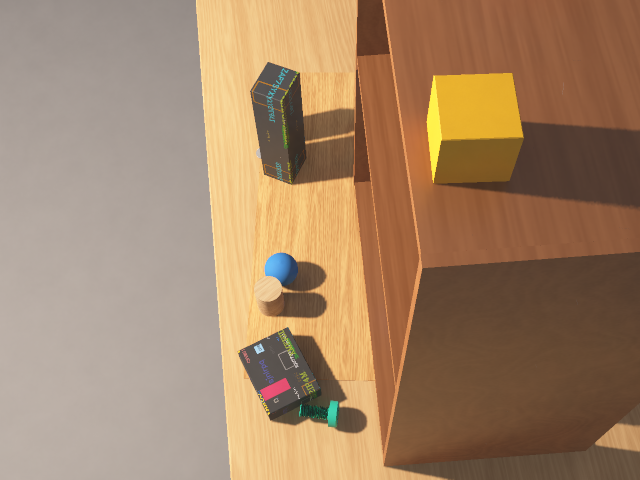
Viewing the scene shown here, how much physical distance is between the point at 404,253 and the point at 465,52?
0.26m

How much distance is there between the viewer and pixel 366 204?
42.32 inches

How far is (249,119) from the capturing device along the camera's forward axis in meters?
1.16

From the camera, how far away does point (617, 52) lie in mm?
530

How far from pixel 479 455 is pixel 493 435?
8.9 cm

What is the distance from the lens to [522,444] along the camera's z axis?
87.2 cm

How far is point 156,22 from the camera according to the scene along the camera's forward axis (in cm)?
221.7

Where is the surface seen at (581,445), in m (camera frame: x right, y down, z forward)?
(0.293, 0.230, 0.897)

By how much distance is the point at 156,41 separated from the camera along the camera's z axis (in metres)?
2.19

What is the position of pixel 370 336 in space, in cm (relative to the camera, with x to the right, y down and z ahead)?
(6.3, 11.9, 99.2)

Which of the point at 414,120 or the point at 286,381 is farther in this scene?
the point at 286,381

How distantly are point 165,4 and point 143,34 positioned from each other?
0.394ft

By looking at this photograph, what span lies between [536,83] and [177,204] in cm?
150.2

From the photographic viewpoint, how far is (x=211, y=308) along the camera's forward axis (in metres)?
1.81

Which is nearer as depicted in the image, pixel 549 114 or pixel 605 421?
pixel 549 114

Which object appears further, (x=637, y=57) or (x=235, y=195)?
(x=235, y=195)

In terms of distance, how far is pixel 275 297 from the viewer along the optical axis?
0.97 metres
